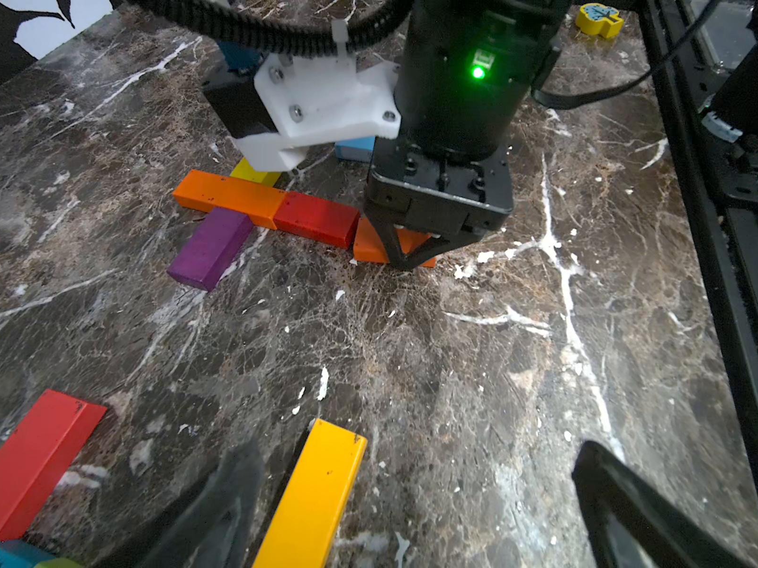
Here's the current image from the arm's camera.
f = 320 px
fingertip plane to the purple block located at column 210, row 249 = 15.0 centimetres
the purple block located at column 210, row 249 left or right of hand = left
the yellow foot bar located at column 315, row 492 distance from fingertips = 9.2 centimetres
forward TCP travel left to the long orange bar located at column 228, row 193 = 19.3 centimetres
shift to point the fingers at the red block located at column 317, row 217 = 7.2 centimetres to the left, then 1.5 centimetres up
the red block located at column 317, row 217 approach-axis distance ahead of gripper = 17.3 centimetres
